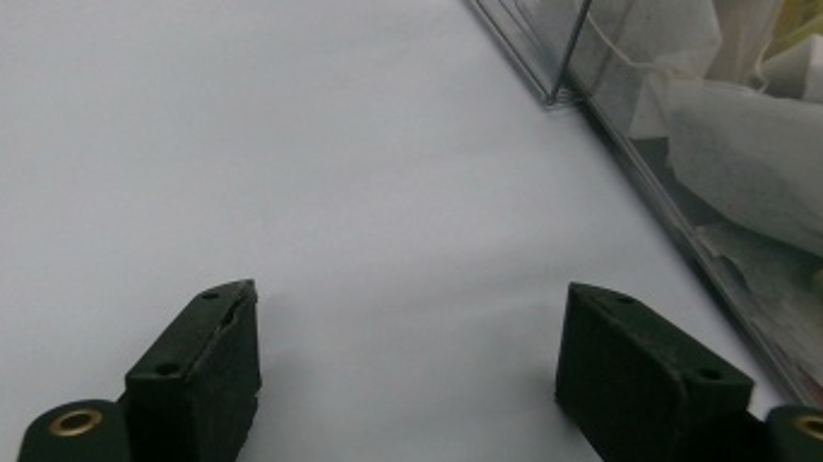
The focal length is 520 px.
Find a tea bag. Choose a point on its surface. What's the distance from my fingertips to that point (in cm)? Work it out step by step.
Where the fingertips would meet: at (403, 323), depth ~ 11.4 cm
Tea bag: at (768, 152), depth ~ 9.4 cm
Forward = object depth - fingertip depth = 9.4 - 11.4 = -2.0 cm
Right of the fingertips ~ 6.5 cm
Down from the fingertips ~ -3.2 cm
Straight-line distance = sqrt(forward**2 + right**2 + down**2) = sqrt((-2.0)**2 + 6.5**2 + (-3.2)**2) = 7.5 cm
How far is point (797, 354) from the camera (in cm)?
10.2
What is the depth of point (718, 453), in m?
0.06
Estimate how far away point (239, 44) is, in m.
0.17
